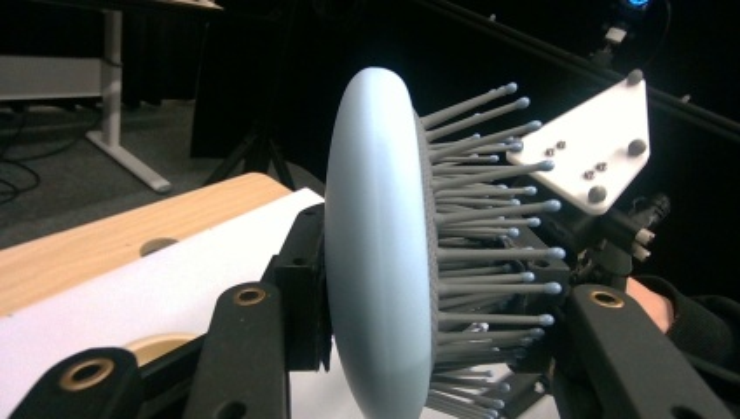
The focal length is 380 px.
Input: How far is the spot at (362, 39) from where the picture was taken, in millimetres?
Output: 1328 millimetres
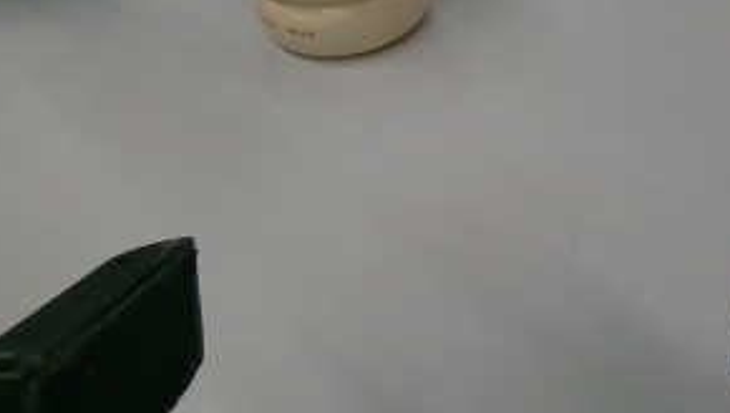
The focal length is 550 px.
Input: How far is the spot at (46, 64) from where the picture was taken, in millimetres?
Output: 359 millimetres
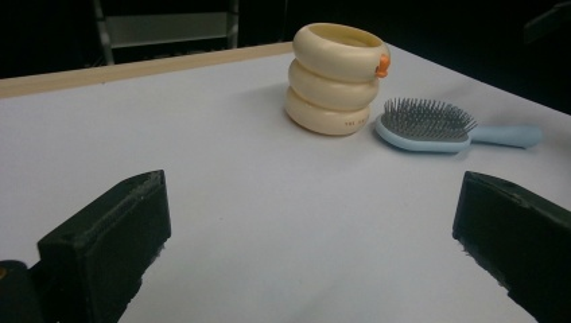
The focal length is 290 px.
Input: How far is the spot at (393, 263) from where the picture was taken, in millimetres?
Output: 216 millimetres
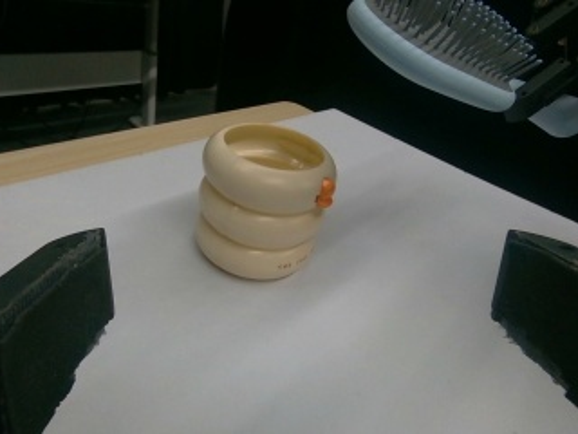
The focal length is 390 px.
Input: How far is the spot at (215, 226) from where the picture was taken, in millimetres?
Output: 295 millimetres
